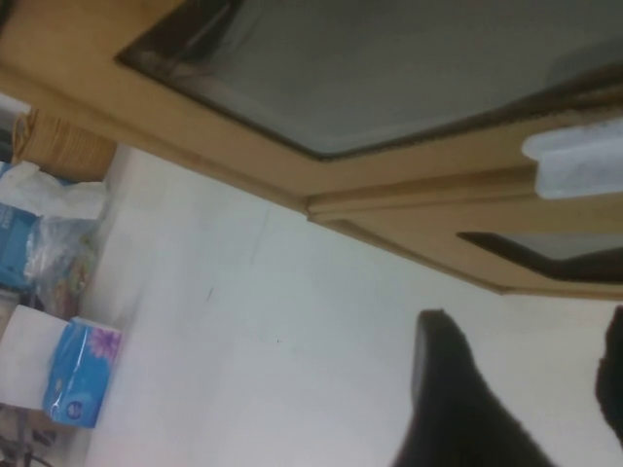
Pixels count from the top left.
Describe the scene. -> A tilted view shows a plain white surface with tan-framed, dark-edged grey panels above it. Blue and white packages and a clear plastic bag are crowded along the left side. Blurry dark shapes, likely the gripper's fingers, reach in from the bottom and right edge.
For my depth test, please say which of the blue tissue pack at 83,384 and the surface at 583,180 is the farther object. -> The blue tissue pack at 83,384
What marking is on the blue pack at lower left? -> It has a pink, flower-like design near one end.
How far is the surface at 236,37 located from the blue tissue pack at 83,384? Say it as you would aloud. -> Seventy-eight centimetres
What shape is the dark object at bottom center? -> Long, with a rounded tip
